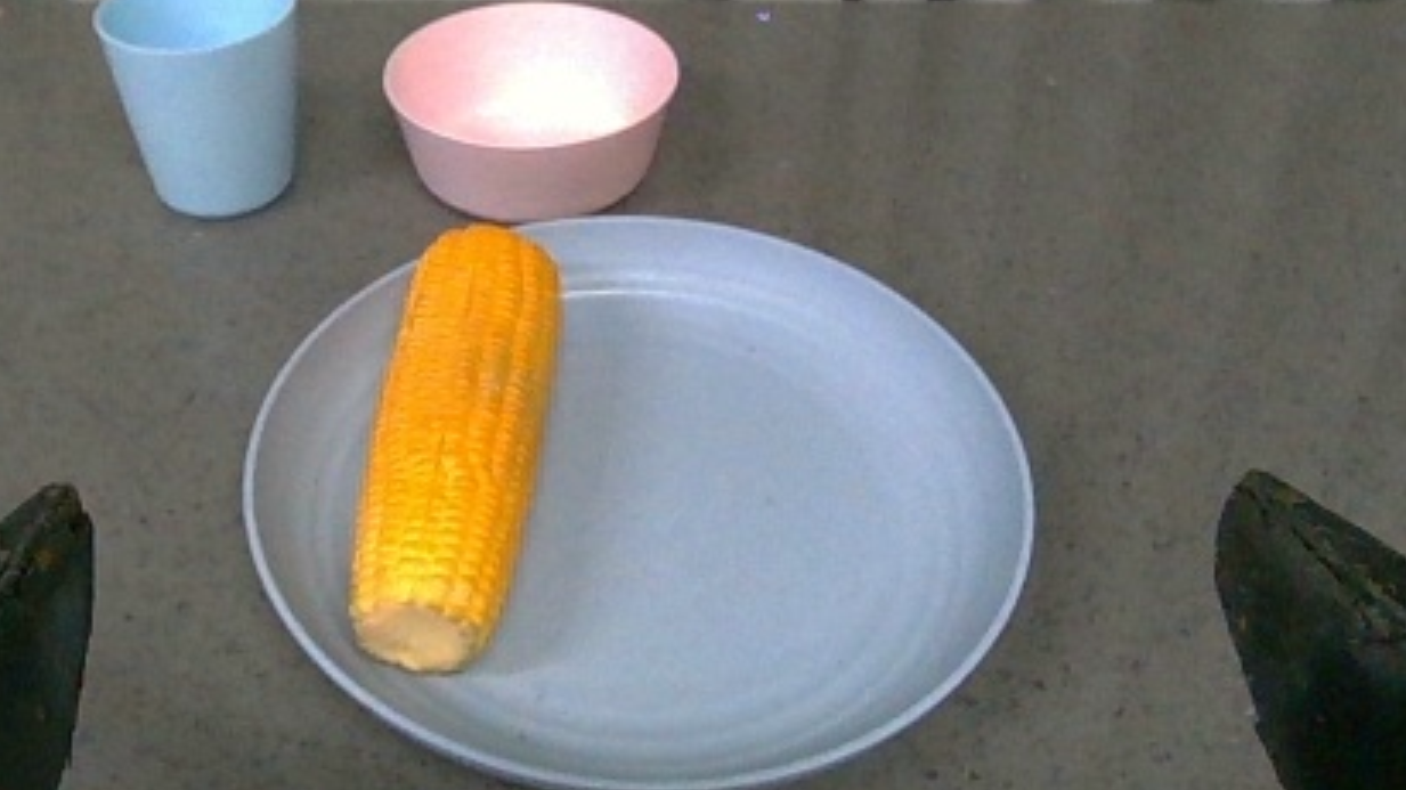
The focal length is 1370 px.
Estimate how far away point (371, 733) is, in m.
0.352
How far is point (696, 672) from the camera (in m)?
0.362
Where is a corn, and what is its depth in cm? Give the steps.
Pixel: (456, 436)
Edge pixels: (375, 433), (537, 464)
Size in pixels = sqrt((537 - 375)^2 + (464 - 433)^2) = 165 px
Actual size: about 4.6 cm
Depth = focal length * actual size / size in pixels = 1370 * 4.6 / 165 = 38.2 cm
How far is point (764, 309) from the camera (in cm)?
47.1
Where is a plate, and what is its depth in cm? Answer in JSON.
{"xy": [778, 545], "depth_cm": 39.7}
